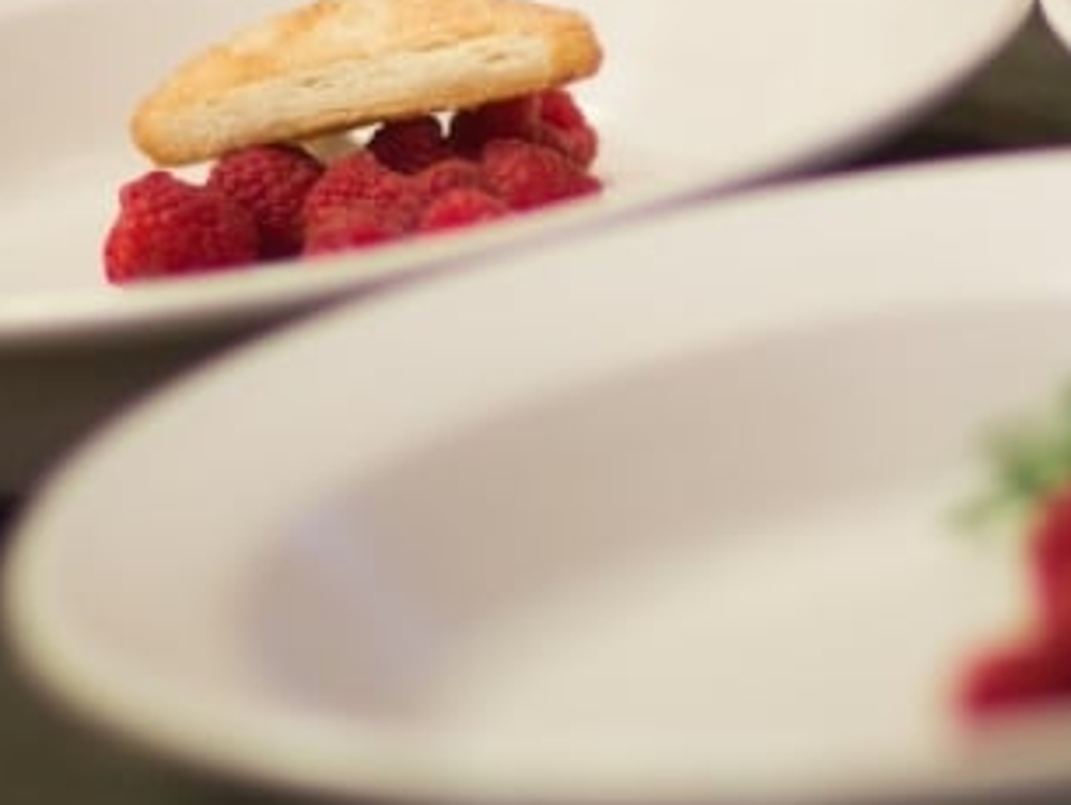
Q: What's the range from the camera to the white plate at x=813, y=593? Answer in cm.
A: 86.0
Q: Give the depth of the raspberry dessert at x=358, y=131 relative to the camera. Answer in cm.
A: 104.3
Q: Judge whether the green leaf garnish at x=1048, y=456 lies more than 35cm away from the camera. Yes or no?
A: yes
